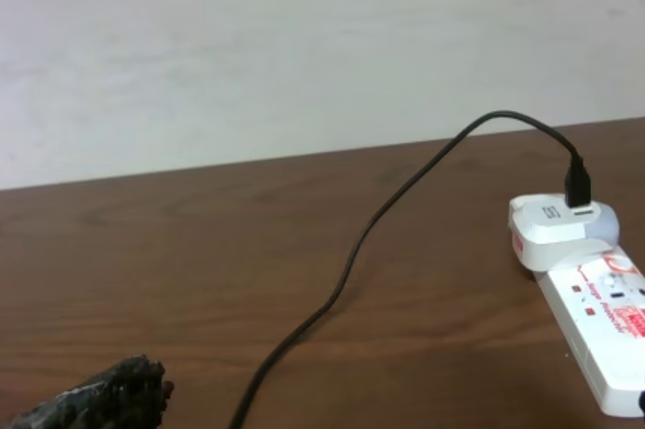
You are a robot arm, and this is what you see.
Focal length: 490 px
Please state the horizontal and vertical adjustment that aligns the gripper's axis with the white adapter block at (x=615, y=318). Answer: 134 mm right, then 105 mm down
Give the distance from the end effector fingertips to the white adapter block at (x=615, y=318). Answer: 241 mm
